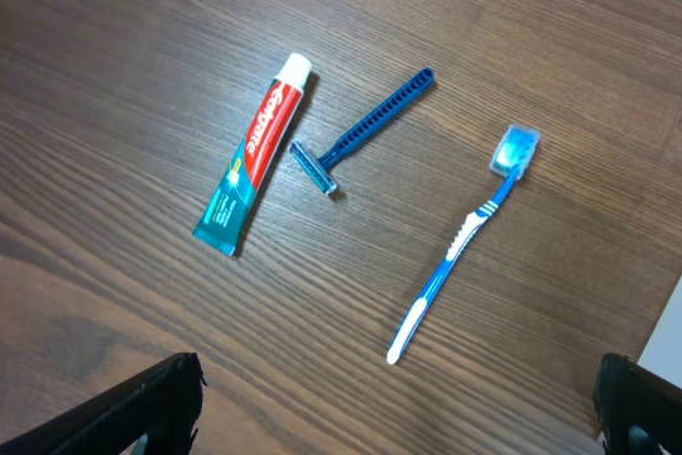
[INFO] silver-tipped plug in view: no
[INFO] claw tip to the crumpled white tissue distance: no crumpled white tissue in view
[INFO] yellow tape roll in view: no
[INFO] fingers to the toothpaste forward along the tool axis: 20.0 centimetres
